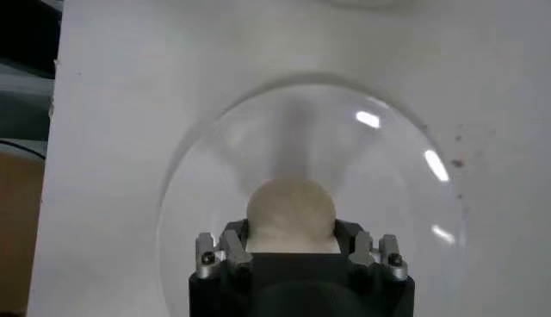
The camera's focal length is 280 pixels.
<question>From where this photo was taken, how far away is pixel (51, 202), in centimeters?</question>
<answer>27.6 centimeters</answer>
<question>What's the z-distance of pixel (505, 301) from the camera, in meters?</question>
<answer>0.331 meters</answer>
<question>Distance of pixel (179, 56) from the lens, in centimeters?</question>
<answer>29.7 centimeters</answer>
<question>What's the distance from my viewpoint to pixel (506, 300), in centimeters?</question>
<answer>33.1 centimeters</answer>
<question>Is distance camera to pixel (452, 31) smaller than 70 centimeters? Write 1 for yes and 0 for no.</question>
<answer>1</answer>
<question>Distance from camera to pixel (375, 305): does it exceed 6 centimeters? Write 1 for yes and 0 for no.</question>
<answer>1</answer>
